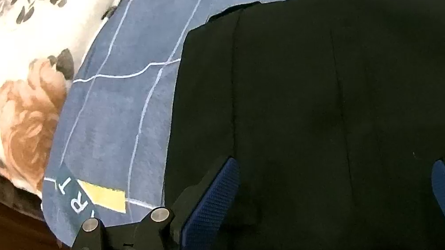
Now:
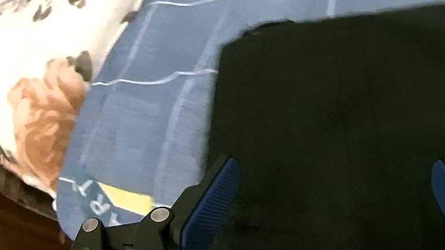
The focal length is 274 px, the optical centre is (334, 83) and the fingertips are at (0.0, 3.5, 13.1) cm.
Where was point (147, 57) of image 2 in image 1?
[126, 52]
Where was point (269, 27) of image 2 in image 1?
[237, 11]
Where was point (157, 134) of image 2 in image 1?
[131, 128]
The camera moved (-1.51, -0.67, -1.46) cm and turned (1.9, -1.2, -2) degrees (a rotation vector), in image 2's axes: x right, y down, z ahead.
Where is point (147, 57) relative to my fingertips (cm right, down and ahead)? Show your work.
In image 1: (126, 52)
Lens distortion: too large to triangulate
Depth ≈ 26.0 cm
Right of the camera ≈ -21.5 cm
Down from the camera ≈ -3.0 cm
Offset = (right, down, depth) - fingertips = (-21.5, -3.0, 26.0) - (0.0, 3.5, 13.1) = (-21.5, -6.5, 12.9) cm
Would the fingertips close on that exact spot? no
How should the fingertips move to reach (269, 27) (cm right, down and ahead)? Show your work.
In image 1: (237, 11)
Lens distortion: too large to triangulate
Depth ≈ 21.2 cm
Right of the camera ≈ -5.2 cm
Down from the camera ≈ -4.5 cm
Offset = (right, down, depth) - fingertips = (-5.2, -4.5, 21.2) - (0.0, 3.5, 13.1) = (-5.2, -8.0, 8.1) cm
Would the fingertips close on that exact spot? no
